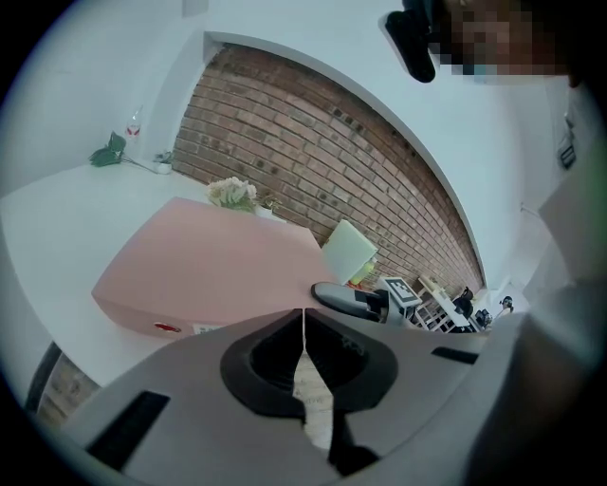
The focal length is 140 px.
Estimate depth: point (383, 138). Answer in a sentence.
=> Measured from the camera, point (383, 138) is 62.8 cm away.
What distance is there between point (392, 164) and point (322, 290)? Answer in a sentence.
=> The estimated distance from point (322, 290) to point (392, 164) is 88.6 cm.
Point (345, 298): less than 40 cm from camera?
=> yep
